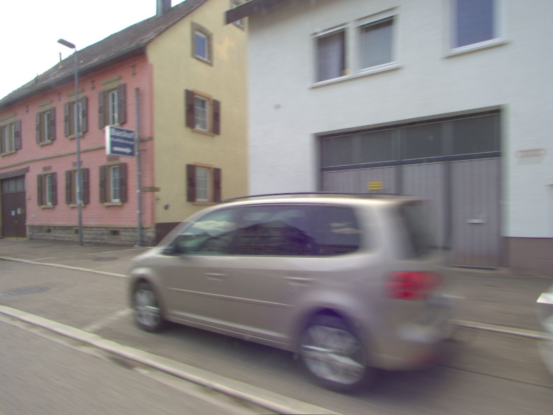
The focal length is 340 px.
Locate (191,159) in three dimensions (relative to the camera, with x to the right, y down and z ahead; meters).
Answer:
(-3.67, -2.00, 15.05)

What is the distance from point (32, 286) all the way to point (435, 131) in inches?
372

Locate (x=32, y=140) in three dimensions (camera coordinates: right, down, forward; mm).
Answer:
(-13110, -3453, 19266)

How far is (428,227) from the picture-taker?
303 cm

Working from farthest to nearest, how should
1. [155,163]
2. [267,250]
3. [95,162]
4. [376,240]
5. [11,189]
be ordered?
[11,189], [95,162], [155,163], [267,250], [376,240]

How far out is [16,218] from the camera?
20.9m

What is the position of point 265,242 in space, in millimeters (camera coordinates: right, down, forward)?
(-115, 366, 3731)

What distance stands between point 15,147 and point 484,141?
78.5 feet

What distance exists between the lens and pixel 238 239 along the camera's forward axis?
3489 millimetres

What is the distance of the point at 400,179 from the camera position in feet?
26.8

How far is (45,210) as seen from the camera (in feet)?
60.4

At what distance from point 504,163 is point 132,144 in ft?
40.1

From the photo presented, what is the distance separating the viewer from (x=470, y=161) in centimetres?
727

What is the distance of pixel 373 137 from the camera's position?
8603mm

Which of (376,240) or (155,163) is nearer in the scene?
(376,240)

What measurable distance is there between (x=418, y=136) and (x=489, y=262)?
10.4 feet

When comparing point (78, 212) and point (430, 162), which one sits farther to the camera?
point (78, 212)

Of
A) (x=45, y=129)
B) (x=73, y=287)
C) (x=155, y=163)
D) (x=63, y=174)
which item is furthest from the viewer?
(x=45, y=129)

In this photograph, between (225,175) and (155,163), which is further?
(225,175)

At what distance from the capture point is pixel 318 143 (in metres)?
9.42

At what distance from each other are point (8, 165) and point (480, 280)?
2477cm

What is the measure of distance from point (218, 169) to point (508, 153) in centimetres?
1222

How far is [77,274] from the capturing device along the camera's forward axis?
28.7 feet
